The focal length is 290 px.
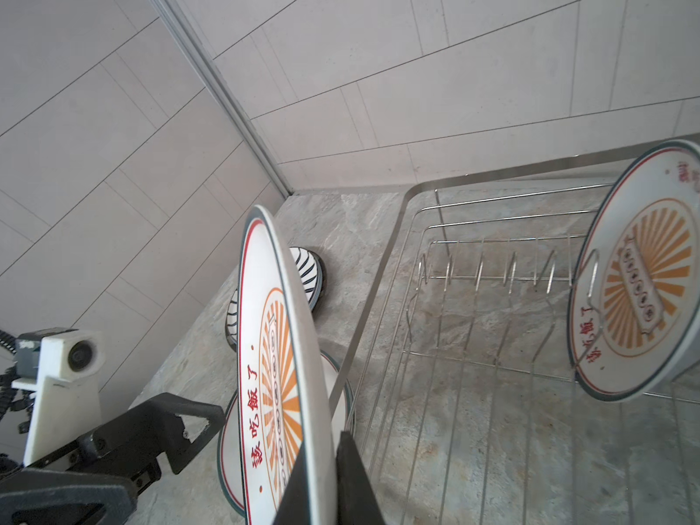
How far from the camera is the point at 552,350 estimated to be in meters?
0.33

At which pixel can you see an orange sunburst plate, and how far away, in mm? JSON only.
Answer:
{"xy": [275, 364], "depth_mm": 149}

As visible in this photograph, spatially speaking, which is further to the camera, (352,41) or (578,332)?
(352,41)

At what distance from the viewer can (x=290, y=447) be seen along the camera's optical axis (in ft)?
0.41

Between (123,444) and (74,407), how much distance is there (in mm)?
46

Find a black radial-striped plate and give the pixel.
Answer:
[307, 272]

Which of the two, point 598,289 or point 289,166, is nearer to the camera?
point 598,289

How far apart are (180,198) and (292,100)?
0.33m

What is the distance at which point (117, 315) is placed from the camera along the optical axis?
57.4 cm

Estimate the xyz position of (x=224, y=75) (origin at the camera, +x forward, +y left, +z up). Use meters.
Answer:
(0.671, 0.291, 0.397)

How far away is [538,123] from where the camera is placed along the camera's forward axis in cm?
45.8

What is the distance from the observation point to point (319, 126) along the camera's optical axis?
2.135 feet

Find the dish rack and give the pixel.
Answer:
(374,291)

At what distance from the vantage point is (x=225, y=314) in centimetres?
60.9

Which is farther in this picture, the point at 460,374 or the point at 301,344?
the point at 460,374

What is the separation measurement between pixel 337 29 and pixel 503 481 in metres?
0.59

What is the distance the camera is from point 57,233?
19.42 inches

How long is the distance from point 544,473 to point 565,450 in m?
0.03

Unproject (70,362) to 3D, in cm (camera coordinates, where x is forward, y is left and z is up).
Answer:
(19.2, 20.6, -6.8)

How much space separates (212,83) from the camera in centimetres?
67.3
